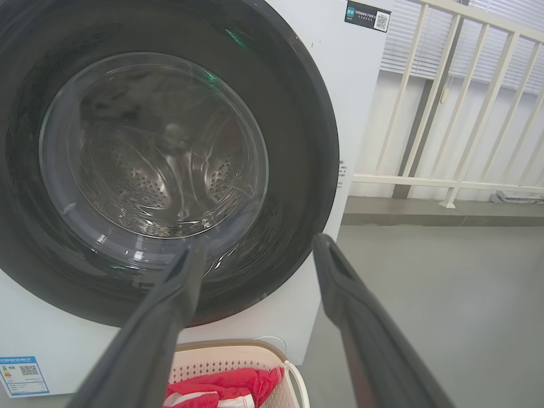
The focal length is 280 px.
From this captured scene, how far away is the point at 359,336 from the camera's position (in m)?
0.067

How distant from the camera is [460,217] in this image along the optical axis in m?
1.782

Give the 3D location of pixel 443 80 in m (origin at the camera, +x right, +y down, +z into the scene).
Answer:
(0.986, -0.708, 1.645)

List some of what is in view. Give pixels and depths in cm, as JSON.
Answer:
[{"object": "steel drum", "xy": [150, 170], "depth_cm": 44.3}, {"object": "white railing", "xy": [462, 113], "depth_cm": 175.5}]

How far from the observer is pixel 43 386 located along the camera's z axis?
47.8 centimetres

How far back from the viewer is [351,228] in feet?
5.116

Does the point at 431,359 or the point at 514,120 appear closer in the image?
the point at 431,359

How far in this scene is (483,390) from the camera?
2.264 ft

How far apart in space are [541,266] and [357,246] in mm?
980

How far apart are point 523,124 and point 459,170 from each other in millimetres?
564

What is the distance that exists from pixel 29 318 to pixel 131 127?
0.362 m

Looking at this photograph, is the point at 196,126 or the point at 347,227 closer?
the point at 196,126

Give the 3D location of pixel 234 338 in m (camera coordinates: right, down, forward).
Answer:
(-0.077, 0.279, 0.554)

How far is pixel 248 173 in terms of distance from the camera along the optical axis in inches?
17.97

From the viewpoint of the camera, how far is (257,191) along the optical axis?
1.532 feet

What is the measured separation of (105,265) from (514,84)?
2354 mm

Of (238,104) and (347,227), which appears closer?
(238,104)

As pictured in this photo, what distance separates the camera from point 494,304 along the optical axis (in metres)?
1.053
